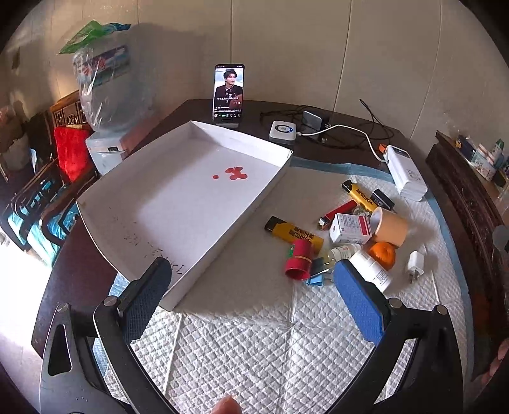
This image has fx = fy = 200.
Prompt: I want the one farther from the camera, the large white box at (172, 202) or the red cylinder.
Response: the large white box

Prompt: I'm wondering whether the red cylinder is less wide than 1.3 centimetres. (Y/N)
Response: N

Prompt: what's the real distance the white bottle at (370, 269) to the large white box at (172, 202)
Give it in centimetres. No need to be exact.
Response: roughly 29 centimetres

Prompt: Give me the depth of the white bottle at (370, 269). Give it in centimetres. No need to be exact.
Response: roughly 19 centimetres

